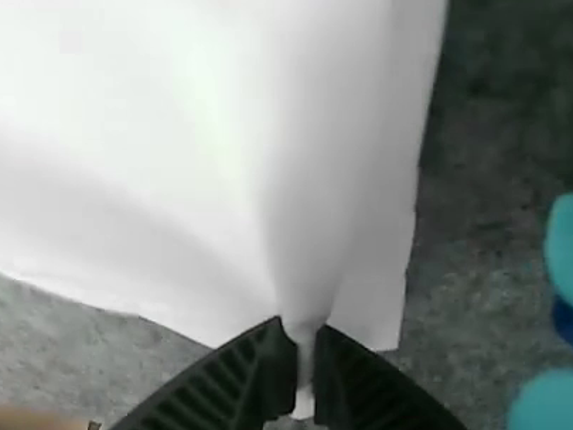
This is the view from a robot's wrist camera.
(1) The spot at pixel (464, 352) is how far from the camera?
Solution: The camera is separated from the spot at pixel (464, 352) by 138 mm.
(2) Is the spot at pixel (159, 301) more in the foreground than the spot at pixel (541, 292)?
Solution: No.
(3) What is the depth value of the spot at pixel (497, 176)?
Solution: The spot at pixel (497, 176) has a depth from the camera of 103 mm.
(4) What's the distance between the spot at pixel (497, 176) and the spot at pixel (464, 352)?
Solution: A straight line from the spot at pixel (497, 176) to the spot at pixel (464, 352) would be 51 mm long.
